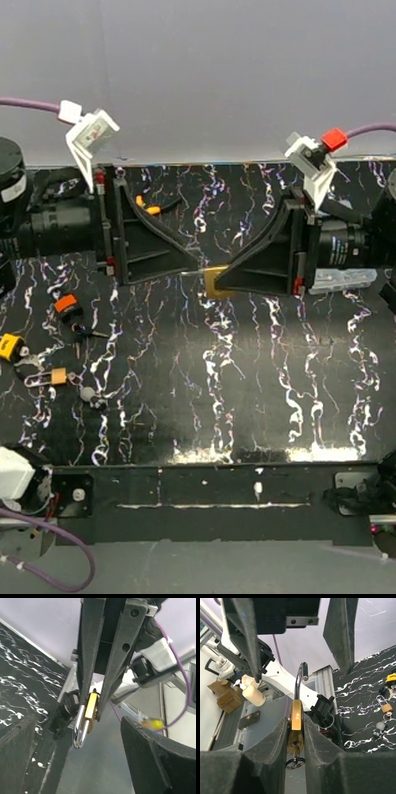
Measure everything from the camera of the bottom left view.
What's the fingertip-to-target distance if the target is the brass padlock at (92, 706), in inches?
The fingertips are 1.3in from the brass padlock at (92, 706).

